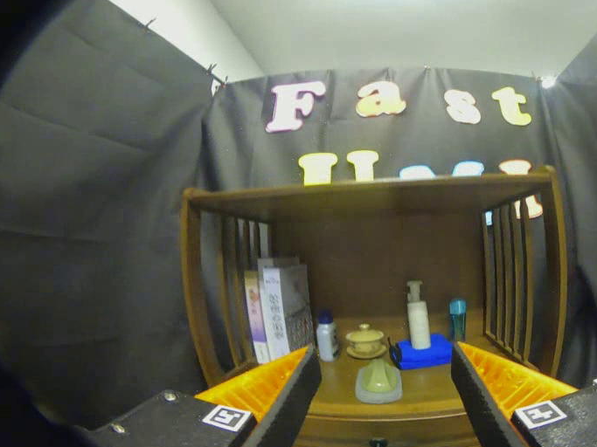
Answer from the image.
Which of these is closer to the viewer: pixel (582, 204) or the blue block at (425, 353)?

The blue block at (425, 353).

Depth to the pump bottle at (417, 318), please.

53.1 cm.

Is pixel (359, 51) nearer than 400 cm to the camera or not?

Yes.

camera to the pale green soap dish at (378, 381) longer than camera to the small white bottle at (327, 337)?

No.

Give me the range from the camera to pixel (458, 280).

58.9 cm.

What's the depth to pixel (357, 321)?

64.9 cm.

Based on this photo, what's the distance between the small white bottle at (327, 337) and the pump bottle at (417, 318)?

19.5 cm.

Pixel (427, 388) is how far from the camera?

36.4 cm.

